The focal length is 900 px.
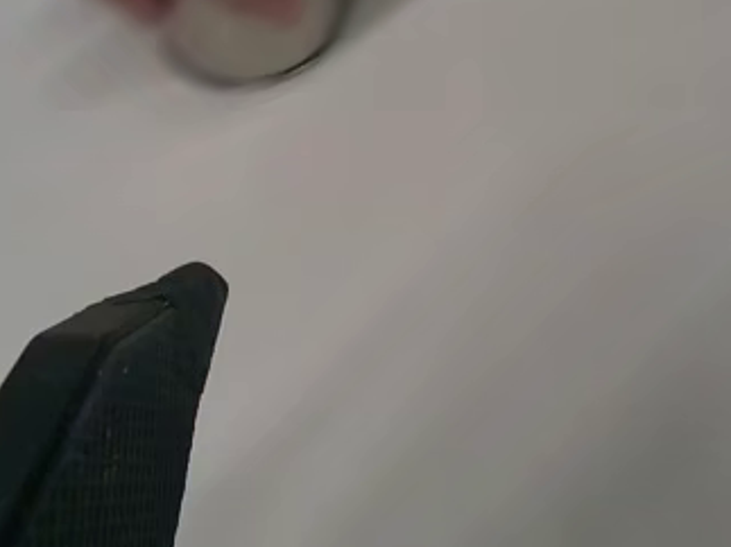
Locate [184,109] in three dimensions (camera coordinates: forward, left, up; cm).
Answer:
(27.8, 5.5, 5.1)

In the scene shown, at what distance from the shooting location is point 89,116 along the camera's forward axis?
0.282 m

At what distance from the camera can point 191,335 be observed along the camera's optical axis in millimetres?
97

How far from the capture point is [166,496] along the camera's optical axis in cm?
8.8

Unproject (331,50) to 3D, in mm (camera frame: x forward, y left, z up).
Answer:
(275, 10, 69)

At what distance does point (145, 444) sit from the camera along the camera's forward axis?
0.082m

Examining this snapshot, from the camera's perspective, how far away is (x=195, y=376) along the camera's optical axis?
99mm

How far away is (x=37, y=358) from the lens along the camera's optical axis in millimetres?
75

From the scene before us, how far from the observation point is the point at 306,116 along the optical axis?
267mm

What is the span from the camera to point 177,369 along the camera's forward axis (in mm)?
92

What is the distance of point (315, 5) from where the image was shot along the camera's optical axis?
10.20 inches
